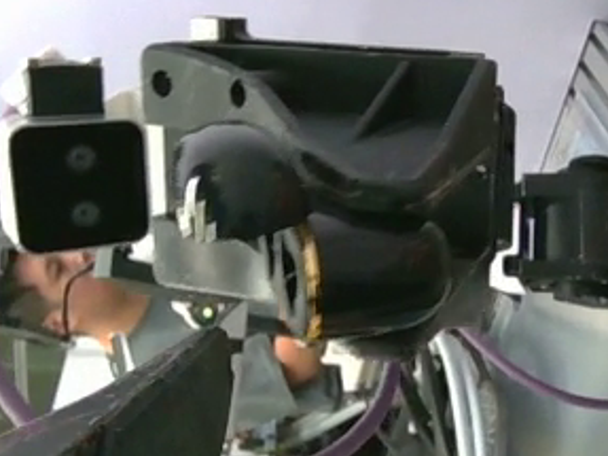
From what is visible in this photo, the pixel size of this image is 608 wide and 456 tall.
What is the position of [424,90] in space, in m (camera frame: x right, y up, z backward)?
(0.031, 0.035, -0.212)

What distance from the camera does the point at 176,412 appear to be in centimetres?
11.9

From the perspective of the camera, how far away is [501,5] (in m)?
0.745

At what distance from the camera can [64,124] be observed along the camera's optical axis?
27.0 cm

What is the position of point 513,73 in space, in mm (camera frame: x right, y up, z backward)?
(204, 151, -791)

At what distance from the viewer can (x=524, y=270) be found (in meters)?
0.490

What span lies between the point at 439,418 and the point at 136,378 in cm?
84.5

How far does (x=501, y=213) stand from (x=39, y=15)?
61.0 cm

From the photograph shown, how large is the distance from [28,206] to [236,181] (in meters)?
0.145

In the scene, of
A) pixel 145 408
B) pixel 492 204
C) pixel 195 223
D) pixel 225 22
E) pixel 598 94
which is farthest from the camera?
pixel 598 94

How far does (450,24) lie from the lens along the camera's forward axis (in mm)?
757

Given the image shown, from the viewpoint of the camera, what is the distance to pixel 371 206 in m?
0.152

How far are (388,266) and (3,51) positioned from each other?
0.694m

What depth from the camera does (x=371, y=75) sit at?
0.222 meters

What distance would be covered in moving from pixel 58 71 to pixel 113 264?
23.8 cm

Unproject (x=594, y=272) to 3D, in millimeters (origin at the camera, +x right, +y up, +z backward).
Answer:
(173, -27, -476)

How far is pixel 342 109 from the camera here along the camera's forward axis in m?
0.227

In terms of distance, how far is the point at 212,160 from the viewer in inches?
5.85

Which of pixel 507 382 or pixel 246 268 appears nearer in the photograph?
pixel 246 268

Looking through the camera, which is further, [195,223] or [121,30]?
[121,30]

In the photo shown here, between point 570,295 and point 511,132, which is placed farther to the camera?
point 570,295

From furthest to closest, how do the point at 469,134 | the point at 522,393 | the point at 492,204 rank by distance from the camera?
1. the point at 522,393
2. the point at 492,204
3. the point at 469,134

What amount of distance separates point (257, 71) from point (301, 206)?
9.4 centimetres
